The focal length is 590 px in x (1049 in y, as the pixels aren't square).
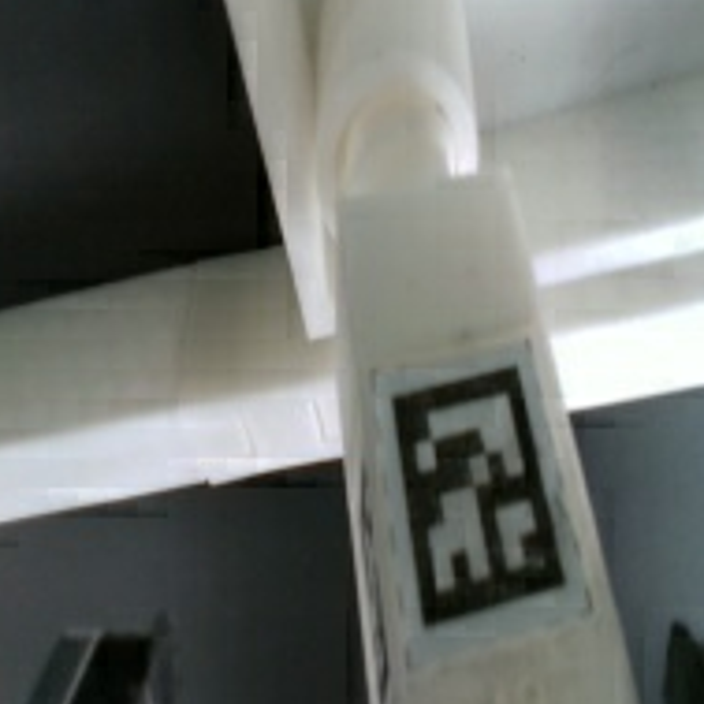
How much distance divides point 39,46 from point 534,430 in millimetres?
122

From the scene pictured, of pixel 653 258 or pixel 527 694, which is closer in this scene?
pixel 527 694

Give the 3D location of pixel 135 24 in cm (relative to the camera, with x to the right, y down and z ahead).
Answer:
(-4.9, -4.2, 13.8)

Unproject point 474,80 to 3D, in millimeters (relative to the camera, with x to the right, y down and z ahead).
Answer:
(30, -37, 142)

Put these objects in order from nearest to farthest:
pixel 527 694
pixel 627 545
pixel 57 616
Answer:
pixel 527 694 → pixel 627 545 → pixel 57 616

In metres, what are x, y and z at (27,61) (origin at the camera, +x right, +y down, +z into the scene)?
(-0.076, -0.038, 0.143)

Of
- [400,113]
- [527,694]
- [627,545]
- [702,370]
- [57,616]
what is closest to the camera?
[527,694]

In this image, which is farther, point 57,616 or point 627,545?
point 57,616

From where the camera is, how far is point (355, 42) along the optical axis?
11.6 cm

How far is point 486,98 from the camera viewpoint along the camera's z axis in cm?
14.5

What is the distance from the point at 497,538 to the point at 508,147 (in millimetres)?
80

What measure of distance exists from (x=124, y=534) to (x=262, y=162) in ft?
0.426

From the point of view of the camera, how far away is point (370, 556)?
86 millimetres

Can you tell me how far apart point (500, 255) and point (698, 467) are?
0.547 feet

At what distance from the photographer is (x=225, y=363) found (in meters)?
0.156

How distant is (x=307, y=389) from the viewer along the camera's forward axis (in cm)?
15.1

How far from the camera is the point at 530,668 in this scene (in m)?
0.076

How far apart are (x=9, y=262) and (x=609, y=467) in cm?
20.4

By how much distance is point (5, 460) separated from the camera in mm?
166

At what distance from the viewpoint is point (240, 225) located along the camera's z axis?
0.541 feet

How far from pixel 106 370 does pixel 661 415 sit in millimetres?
181

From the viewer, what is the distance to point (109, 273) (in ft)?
0.572
